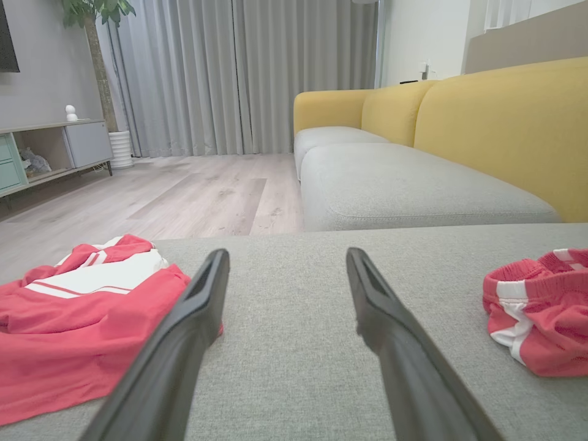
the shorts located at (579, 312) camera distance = 7.7 inches.
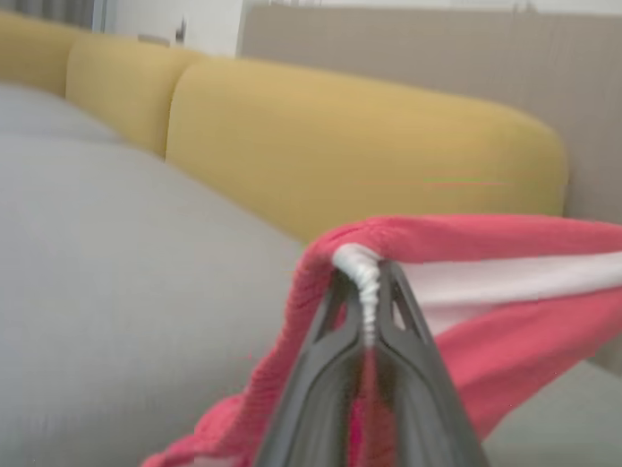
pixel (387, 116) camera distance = 30.2 inches.
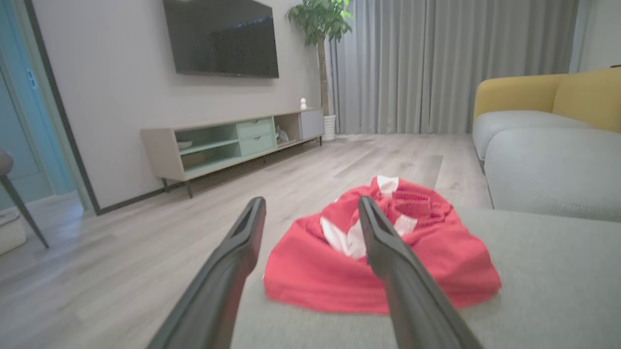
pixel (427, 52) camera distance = 122.9 inches.
